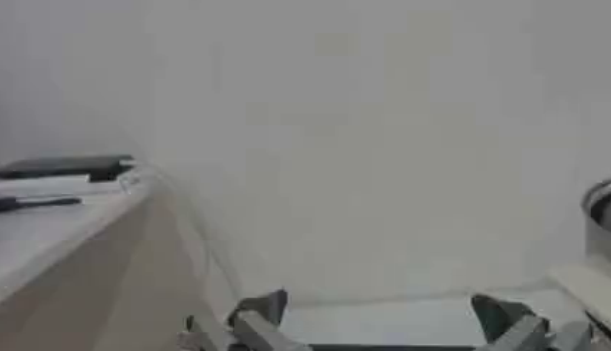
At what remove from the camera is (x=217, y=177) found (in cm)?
65.6

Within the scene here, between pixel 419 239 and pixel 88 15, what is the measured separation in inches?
20.34

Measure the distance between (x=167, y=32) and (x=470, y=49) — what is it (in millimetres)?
383

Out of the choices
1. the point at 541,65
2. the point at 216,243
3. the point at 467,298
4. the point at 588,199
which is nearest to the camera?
the point at 588,199

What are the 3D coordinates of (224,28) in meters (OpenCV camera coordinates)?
(-0.099, -0.185, 0.617)

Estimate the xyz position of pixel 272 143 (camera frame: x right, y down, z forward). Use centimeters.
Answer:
(-4.1, -4.2, 63.5)

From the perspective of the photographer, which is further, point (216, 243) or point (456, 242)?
point (216, 243)

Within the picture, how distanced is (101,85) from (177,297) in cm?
30.6

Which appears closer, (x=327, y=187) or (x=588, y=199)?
(x=588, y=199)

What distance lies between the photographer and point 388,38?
588mm

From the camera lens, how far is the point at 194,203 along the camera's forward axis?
668mm

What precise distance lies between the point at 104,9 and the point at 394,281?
0.518m

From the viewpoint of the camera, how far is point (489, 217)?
24.04 inches

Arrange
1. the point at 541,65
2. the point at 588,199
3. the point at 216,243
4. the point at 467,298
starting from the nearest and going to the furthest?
the point at 588,199, the point at 541,65, the point at 467,298, the point at 216,243

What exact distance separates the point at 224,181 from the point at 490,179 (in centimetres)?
35.4

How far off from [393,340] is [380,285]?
10.1 cm

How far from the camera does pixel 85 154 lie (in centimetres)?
68.0

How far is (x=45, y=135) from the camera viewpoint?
26.90 inches

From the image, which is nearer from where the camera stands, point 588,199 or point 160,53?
point 588,199

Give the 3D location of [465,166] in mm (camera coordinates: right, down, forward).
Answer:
(209, -12, 603)

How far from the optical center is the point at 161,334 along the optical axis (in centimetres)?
71.7

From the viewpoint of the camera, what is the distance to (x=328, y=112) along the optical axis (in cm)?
61.7

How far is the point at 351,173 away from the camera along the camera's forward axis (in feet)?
2.055
